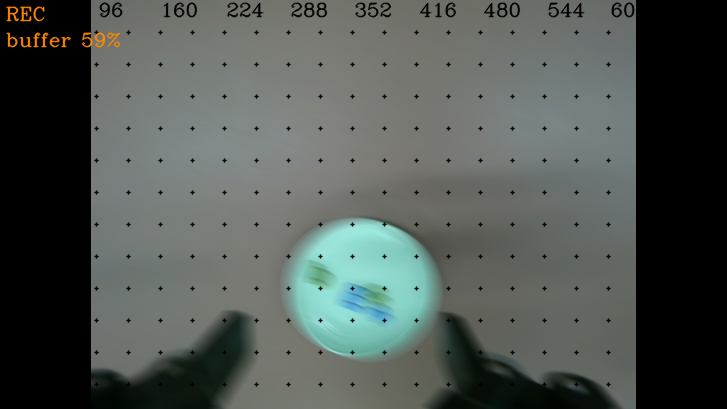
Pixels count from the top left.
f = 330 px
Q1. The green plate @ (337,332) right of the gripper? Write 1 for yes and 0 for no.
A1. 0

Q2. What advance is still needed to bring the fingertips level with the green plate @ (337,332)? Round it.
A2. approximately 0.31 metres

